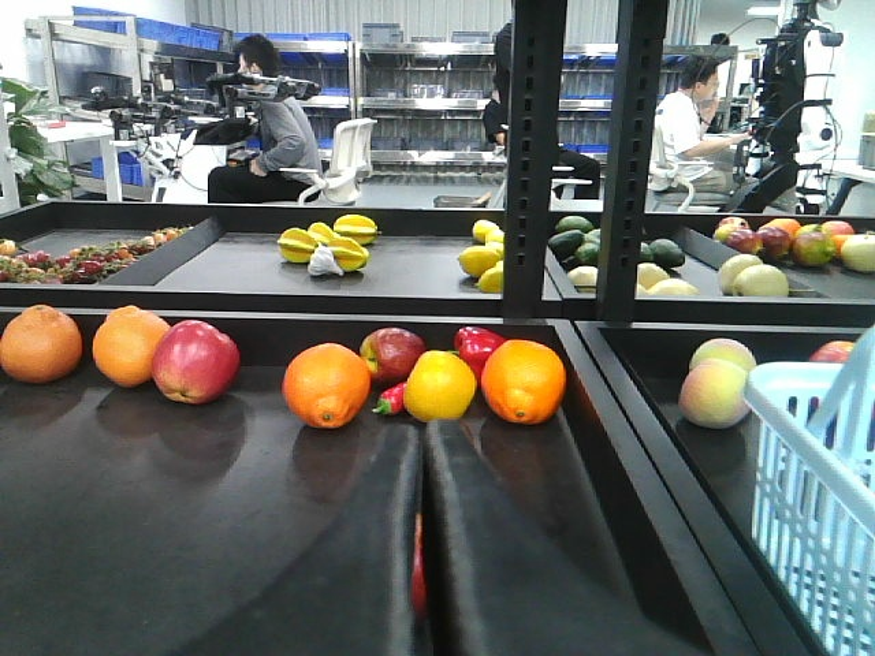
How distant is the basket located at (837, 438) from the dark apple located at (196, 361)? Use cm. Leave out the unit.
60.2
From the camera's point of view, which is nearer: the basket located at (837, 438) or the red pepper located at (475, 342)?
basket
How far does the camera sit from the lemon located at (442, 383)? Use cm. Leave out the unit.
70.1
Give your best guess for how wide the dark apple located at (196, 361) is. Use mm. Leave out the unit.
90
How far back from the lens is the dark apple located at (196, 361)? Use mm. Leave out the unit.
747
